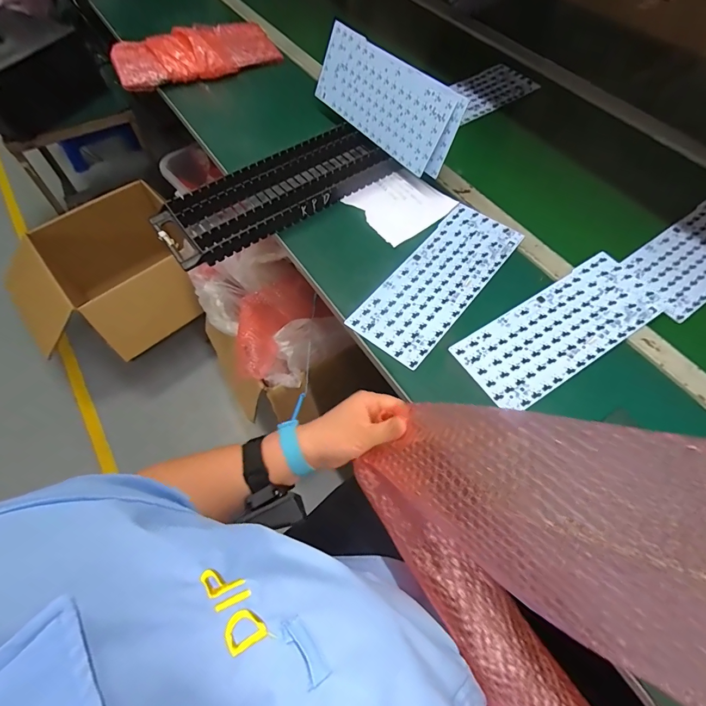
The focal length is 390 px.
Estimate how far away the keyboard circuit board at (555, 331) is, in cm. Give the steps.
Endpoints: (481, 388), (636, 278)
Real size ≈ 26.4 cm
Apparent size = √((636 − 481)² + (388 − 278)²) = 190 px
Distance from the camera = focal length × real size ÷ apparent size = 390 × 26.4 ÷ 190 = 54.2 cm
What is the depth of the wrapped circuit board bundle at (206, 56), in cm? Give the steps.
Endpoints: (113, 66), (271, 41)
Real size ≈ 35.9 cm
Apparent size = √((271 − 113)² + (66 − 41)²) = 160 px
Distance from the camera = focal length × real size ÷ apparent size = 390 × 35.9 ÷ 160 = 87.5 cm
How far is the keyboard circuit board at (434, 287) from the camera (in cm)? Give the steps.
Endpoints: (488, 217), (379, 348)
Real size ≈ 25.6 cm
Apparent size = √((488 − 379)² + (348 − 217)²) = 170 px
Distance from the camera = focal length × real size ÷ apparent size = 390 × 25.6 ÷ 170 = 58.7 cm
